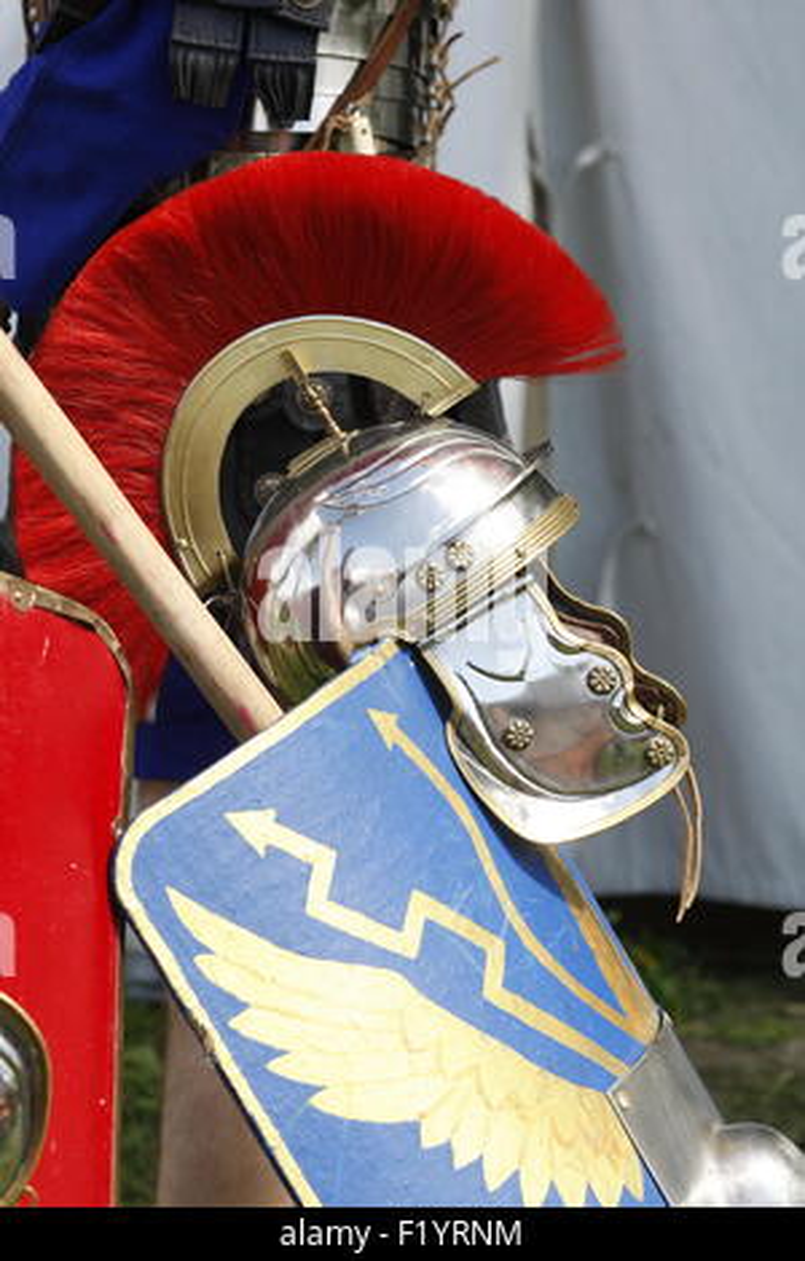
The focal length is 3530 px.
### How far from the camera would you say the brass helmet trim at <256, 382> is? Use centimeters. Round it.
The brass helmet trim at <256, 382> has a depth from the camera of 256 centimeters.

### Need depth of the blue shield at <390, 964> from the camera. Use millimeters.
Along the camera's viewing axis, the blue shield at <390, 964> is 2277 millimeters out.

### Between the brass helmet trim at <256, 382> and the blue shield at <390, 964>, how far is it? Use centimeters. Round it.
The blue shield at <390, 964> and the brass helmet trim at <256, 382> are 50 centimeters apart.

